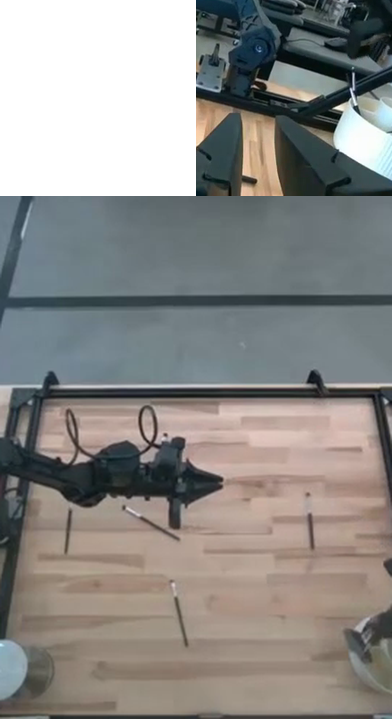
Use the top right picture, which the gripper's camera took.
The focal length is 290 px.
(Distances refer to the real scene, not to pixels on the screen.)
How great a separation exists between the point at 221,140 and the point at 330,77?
2.777 ft

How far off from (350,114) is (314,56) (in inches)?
16.16

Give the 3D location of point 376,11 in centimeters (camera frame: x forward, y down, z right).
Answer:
(45.1, -13.0, 11.9)

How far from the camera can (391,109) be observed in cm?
48.4

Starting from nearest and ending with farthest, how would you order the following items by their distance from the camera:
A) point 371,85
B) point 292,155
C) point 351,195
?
point 351,195
point 292,155
point 371,85

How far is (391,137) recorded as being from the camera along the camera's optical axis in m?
0.448

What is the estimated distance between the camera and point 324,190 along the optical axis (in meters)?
0.066

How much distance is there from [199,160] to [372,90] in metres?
0.552

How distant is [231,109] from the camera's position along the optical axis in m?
0.523

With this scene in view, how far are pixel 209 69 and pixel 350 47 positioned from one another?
300 mm

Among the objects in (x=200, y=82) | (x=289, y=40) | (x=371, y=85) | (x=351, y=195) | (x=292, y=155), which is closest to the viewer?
(x=351, y=195)

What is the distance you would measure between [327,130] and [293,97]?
0.113 m

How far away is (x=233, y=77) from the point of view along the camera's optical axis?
531mm

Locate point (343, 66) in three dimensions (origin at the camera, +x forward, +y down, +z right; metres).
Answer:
(0.896, -0.095, 0.141)

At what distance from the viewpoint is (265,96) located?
0.597 m

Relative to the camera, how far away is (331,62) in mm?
889

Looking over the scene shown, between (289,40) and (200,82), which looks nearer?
(200,82)

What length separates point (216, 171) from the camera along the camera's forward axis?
0.208 feet

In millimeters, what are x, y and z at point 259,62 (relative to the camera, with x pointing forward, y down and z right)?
(503, -62, -61)

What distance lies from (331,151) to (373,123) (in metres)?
0.431

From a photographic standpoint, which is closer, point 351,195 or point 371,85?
point 351,195

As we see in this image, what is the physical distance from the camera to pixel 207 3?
762 mm
